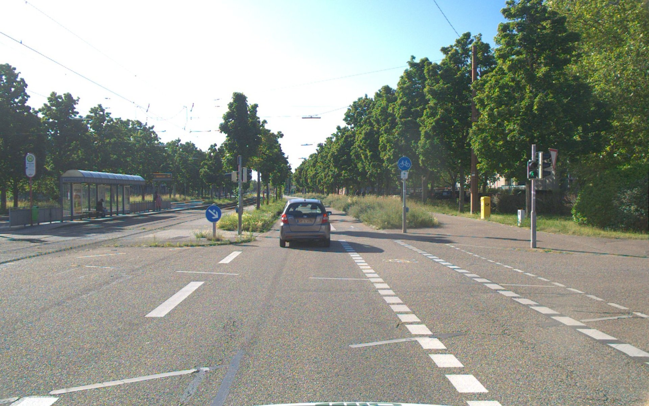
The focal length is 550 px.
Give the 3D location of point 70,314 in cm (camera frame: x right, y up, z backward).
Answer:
(-355, -150, -748)

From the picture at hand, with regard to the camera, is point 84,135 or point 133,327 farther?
point 84,135

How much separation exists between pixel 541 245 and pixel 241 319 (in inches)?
552

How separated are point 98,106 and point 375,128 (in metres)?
40.4

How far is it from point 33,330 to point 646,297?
9082 millimetres

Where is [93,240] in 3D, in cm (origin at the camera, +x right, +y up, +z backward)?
(-873, -143, -2016)

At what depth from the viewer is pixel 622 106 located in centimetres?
2662

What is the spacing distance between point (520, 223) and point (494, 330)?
793 inches

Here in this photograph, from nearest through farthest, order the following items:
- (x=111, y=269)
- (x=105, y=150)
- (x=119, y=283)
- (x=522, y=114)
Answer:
1. (x=119, y=283)
2. (x=111, y=269)
3. (x=522, y=114)
4. (x=105, y=150)

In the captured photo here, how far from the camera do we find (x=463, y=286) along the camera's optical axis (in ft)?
32.9

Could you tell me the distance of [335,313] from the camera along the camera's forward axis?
7.59 meters

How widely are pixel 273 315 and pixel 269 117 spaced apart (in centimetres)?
4034

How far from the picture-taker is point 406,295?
8.93 m

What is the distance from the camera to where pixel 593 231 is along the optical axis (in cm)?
2169

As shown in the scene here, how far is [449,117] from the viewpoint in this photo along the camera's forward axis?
38126mm

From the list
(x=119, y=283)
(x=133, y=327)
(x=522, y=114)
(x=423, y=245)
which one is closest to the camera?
(x=133, y=327)

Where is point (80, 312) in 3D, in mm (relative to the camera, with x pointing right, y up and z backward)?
(-3469, -1490, -7596)

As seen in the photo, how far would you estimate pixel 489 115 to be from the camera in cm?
2471

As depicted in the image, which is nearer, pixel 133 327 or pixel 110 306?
pixel 133 327

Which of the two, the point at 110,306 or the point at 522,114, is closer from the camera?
the point at 110,306

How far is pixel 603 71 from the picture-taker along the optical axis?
91.5ft

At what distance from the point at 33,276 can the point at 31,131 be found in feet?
148

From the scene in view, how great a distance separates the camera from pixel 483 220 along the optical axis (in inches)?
1157
